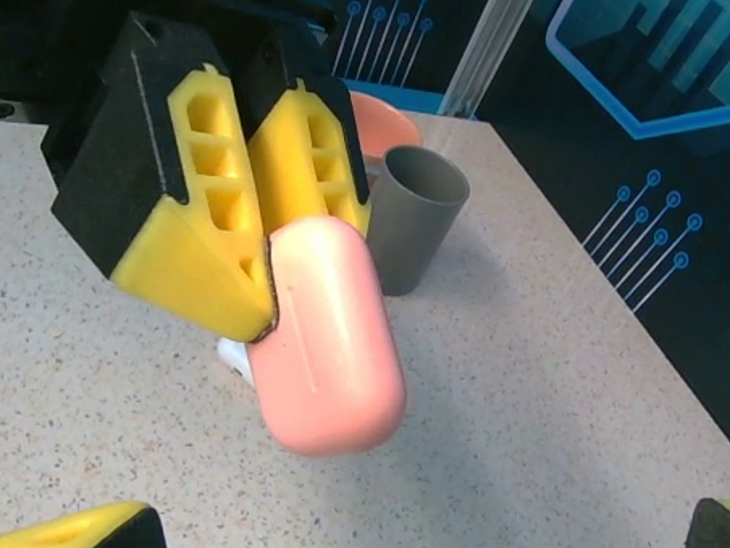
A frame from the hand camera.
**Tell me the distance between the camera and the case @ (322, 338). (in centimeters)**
15.0 cm

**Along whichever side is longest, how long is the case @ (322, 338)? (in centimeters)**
5.7 cm

